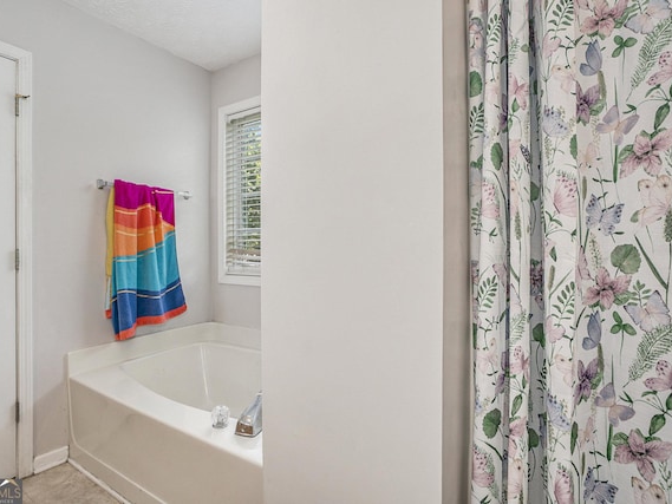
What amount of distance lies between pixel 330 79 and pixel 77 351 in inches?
84.2

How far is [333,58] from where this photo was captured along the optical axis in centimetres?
99

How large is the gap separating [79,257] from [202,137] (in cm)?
125

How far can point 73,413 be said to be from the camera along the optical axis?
2.09 m

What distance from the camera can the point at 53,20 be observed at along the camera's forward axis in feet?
6.71

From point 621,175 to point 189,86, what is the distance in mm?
2766

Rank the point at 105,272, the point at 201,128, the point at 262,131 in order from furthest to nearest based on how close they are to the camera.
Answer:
the point at 201,128 → the point at 105,272 → the point at 262,131

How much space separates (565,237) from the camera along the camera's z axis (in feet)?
2.76

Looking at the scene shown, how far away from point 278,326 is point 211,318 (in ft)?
6.65

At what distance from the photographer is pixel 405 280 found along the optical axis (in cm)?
89

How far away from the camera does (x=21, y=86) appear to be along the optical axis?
1.93 meters

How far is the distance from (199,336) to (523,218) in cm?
254

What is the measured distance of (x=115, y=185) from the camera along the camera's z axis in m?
2.27

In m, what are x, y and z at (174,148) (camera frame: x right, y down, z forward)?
(-1.15, -0.74, 2.67)

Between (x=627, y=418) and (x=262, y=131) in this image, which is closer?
(x=627, y=418)

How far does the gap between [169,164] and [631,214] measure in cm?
260

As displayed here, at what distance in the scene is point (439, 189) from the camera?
33.2 inches

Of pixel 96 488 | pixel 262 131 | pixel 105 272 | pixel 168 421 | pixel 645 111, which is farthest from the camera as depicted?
pixel 105 272

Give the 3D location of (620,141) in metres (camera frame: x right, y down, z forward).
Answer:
(0.65, -0.25, 0.89)

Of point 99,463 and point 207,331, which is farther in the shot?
point 207,331

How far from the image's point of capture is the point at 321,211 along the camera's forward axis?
102 cm

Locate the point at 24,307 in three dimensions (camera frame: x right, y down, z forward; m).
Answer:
(-1.63, 0.29, 1.94)

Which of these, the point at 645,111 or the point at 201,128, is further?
the point at 201,128
